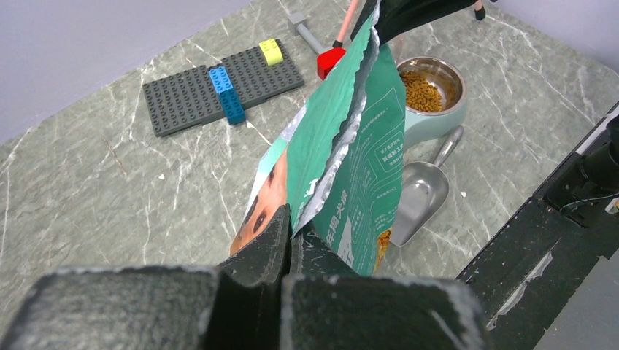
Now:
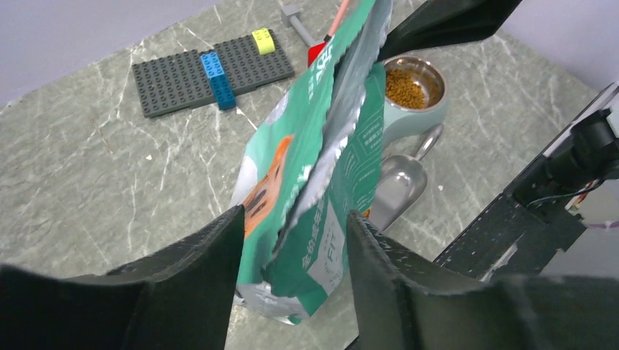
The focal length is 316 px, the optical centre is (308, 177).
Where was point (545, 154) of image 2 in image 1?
[578, 151]
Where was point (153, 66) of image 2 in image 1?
[163, 85]
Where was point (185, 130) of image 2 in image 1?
[196, 147]
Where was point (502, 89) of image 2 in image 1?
[525, 84]
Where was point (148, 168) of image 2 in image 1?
[161, 187]
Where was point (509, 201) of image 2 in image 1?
[541, 205]
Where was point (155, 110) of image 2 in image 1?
[166, 129]
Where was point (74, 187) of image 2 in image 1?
[90, 210]
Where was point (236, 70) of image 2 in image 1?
[245, 83]
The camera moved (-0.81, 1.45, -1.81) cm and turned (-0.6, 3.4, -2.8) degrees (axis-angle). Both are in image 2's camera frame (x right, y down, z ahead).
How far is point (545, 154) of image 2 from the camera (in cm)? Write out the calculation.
Same point in image 1: (578, 151)
Lens distortion: small
Corrected for the turn = (578, 151) rotated by (0.6, -3.4, 2.8) degrees = (548, 161)
Shift in y = 161 - 154 = 7 px, too small to triangulate
Depth ≈ 57.2 cm
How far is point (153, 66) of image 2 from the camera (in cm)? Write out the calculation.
Same point in image 1: (163, 85)
Lens distortion: small
Corrected for the turn = (163, 85) rotated by (0.6, -3.4, 2.8) degrees = (144, 71)
Shift in x = 144 - 153 = -9 px, too small to triangulate
Depth ≈ 60.3 cm
